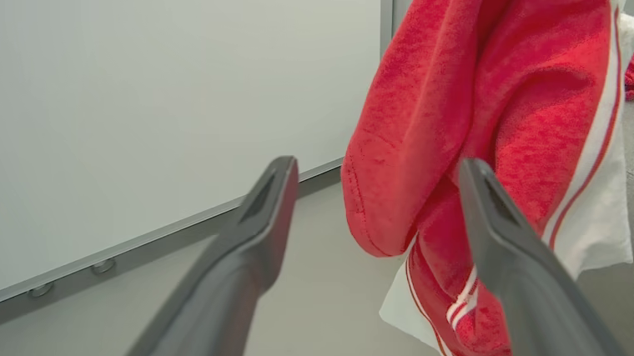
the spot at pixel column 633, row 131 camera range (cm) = 41
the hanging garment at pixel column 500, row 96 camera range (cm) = 16
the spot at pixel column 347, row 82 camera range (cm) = 78
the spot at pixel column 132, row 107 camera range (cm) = 60
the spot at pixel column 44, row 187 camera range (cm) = 60
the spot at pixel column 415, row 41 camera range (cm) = 18
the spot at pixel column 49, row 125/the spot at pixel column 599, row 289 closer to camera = spot at pixel column 599, row 289
